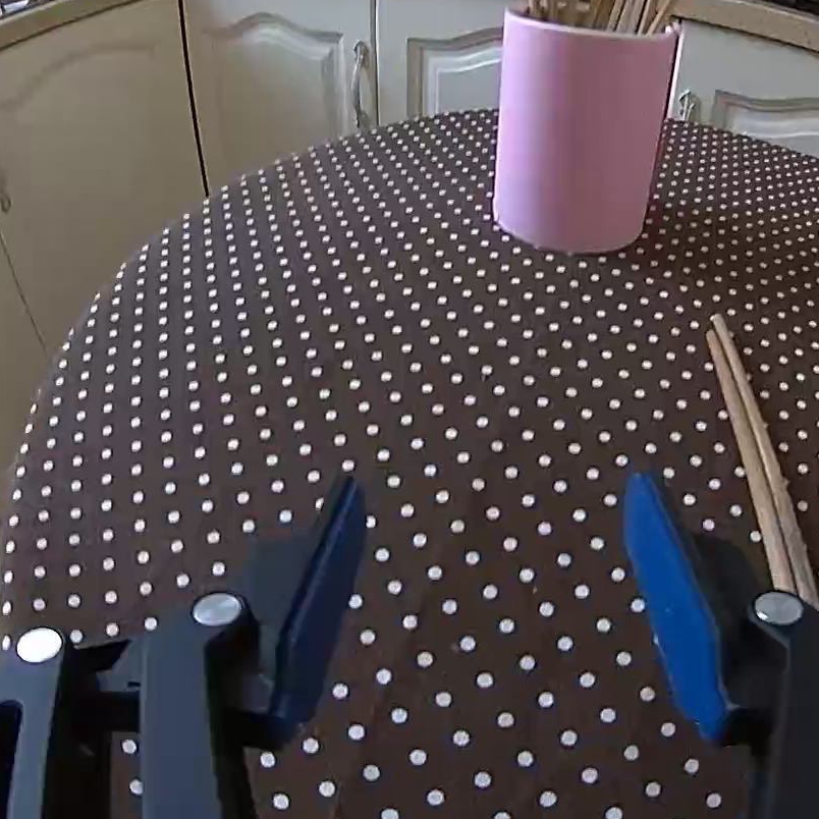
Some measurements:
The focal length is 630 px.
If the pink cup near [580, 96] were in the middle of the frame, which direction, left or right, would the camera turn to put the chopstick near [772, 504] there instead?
right
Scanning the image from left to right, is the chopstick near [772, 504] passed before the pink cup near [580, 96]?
no
